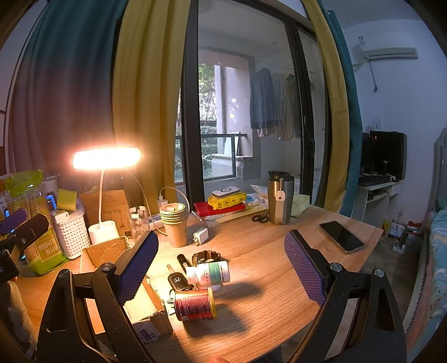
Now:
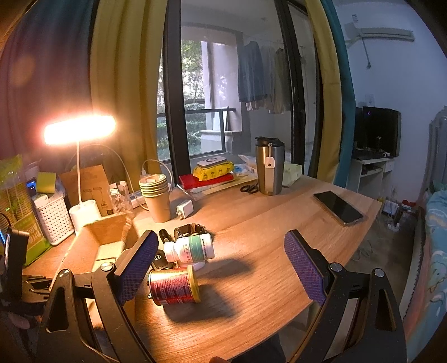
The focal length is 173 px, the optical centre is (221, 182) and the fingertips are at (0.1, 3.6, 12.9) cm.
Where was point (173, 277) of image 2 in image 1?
[195, 297]
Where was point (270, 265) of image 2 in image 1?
[278, 289]
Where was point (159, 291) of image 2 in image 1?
[182, 309]
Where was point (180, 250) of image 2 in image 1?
[201, 275]
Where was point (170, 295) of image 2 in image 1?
[192, 312]
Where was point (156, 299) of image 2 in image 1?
[179, 315]
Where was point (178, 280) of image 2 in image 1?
[200, 299]
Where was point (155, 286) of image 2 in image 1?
[180, 304]
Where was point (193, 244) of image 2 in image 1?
[212, 269]
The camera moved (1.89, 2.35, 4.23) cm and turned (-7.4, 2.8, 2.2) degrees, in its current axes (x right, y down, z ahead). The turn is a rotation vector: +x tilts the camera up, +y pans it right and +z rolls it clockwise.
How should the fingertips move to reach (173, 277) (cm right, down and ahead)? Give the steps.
In image 1: (195, 297)
Lens distortion: too large to triangulate
Depth by eye ≈ 19.0 cm
Right of the camera ≈ -6.1 cm
Down from the camera ≈ 12.2 cm
From the fingertips = (right, down, depth) - fingertips = (-6.1, 12.2, 19.0) - (0.1, 3.6, 12.9) = (-6.2, 8.6, 6.1) cm
Would the fingertips close on that exact spot? no
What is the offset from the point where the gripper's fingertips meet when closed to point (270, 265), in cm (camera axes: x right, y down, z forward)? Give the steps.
In image 1: (278, 289)
Lens distortion: too large to triangulate
Depth by eye ≈ 26.0 cm
Right of the camera ≈ 8.4 cm
Down from the camera ≈ 14.2 cm
From the fingertips = (right, down, depth) - fingertips = (8.4, 14.2, 26.0) - (0.1, 3.6, 12.9) = (8.3, 10.6, 13.1) cm
Would the fingertips close on that exact spot? no
